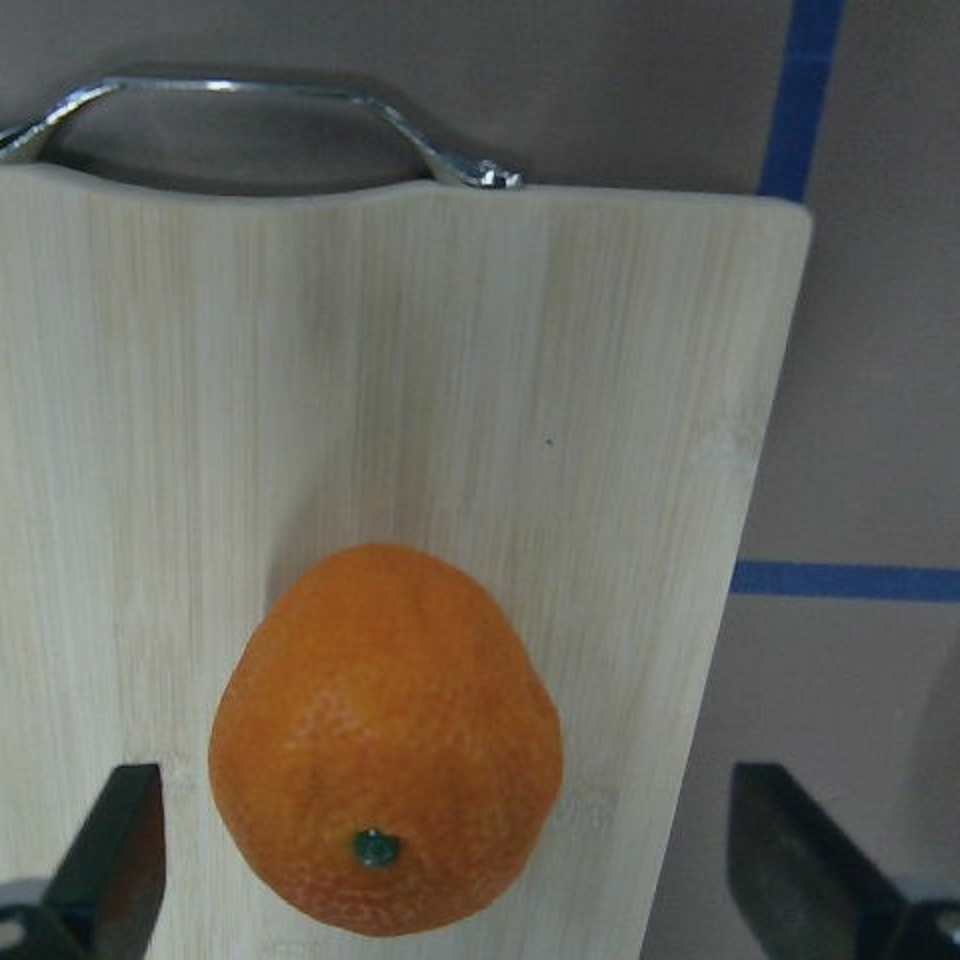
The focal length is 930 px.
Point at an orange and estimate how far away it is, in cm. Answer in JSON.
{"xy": [385, 739], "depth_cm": 16.8}
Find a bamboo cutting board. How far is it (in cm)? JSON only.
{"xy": [49, 419], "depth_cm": 21.3}
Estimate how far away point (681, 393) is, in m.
0.20
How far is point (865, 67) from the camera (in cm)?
18.4
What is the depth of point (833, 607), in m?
0.24
